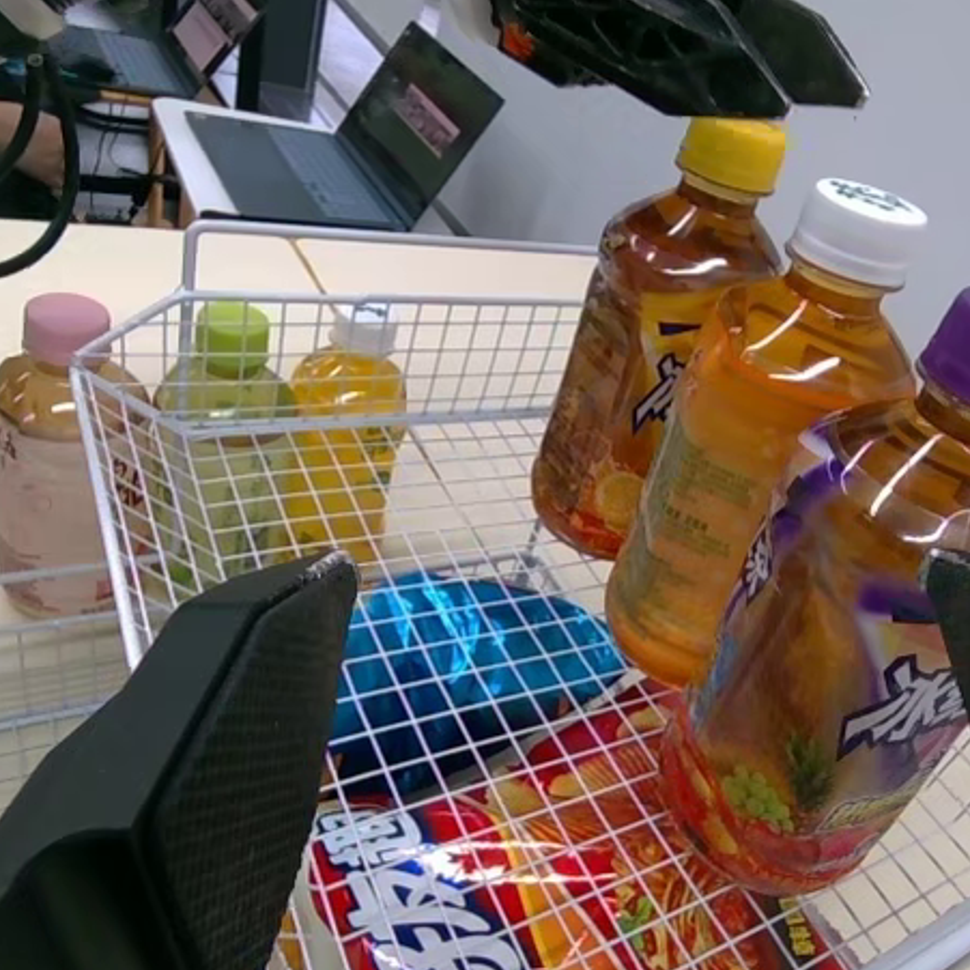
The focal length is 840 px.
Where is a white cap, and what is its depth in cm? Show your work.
Position in the image: (859, 231)
Opposite edges: (802, 209), (912, 253)
Size in pixels = √((912 - 802)² + (253 - 209)²) = 118 px
Actual size ≈ 2.8 cm
Distance from the camera = focal length × actual size / size in pixels = 840 × 2.8 / 118 = 19.9 cm
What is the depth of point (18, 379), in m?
0.321
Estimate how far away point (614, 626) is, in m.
0.272
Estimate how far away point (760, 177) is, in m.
0.244
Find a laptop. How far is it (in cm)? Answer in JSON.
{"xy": [375, 173], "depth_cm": 113.4}
